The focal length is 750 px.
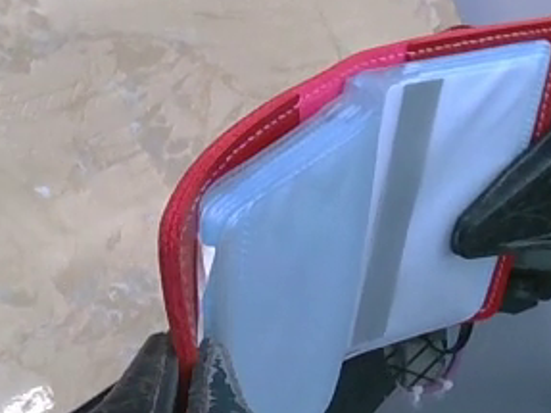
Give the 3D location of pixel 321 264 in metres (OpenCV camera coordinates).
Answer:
(0.011, 0.014, 0.176)

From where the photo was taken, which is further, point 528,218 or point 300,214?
point 528,218

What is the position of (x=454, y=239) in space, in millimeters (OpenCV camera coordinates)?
(52, 10, 225)

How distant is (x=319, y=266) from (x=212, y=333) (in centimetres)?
4.4

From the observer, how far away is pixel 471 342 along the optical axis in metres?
0.650

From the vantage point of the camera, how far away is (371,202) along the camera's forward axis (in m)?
0.196

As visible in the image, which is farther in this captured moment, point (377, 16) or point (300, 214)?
point (377, 16)

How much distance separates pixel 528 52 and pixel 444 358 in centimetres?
43.4

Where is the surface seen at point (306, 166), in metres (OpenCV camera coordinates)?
(0.006, -0.008, 0.151)

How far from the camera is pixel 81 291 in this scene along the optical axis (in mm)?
388

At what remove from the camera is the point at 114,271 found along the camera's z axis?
0.406m

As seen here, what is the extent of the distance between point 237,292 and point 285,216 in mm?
19

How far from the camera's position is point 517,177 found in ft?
0.731

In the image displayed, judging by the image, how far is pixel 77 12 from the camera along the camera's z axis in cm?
42.0

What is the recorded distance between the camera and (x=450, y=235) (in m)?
0.225

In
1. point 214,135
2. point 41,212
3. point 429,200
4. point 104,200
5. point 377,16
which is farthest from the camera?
point 377,16

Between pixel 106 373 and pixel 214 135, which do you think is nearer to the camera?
pixel 106 373

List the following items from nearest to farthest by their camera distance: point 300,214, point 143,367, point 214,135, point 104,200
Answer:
1. point 143,367
2. point 300,214
3. point 104,200
4. point 214,135

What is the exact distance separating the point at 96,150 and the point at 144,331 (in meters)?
0.104

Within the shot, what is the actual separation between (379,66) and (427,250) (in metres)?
0.065

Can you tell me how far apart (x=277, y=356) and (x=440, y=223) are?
0.245 ft

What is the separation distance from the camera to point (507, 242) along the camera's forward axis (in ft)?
0.764

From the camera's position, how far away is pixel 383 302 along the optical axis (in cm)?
22.4
